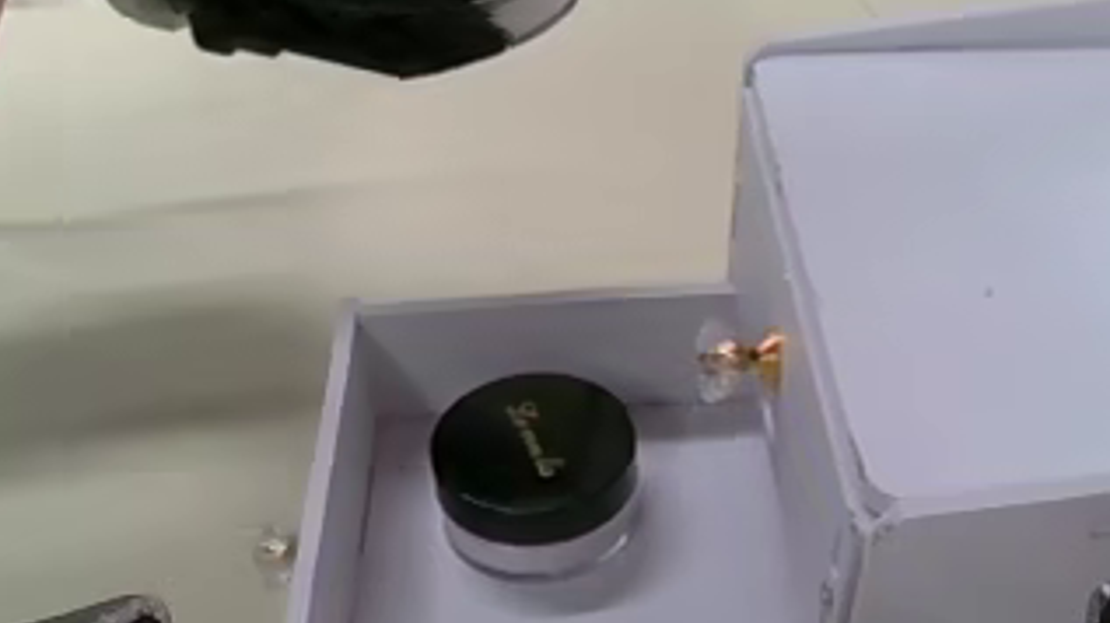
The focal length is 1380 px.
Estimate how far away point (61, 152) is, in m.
0.552
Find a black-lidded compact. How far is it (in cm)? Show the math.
Location: (537, 449)
Edges: (435, 476), (635, 476)
Apparent size = 635 - 435 = 200 px
Real size ≈ 5.1 cm
Distance = focal length * real size / apparent size = 1380 * 5.1 / 200 = 35.2 cm
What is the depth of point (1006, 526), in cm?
22.4
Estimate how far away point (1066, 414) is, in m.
0.239
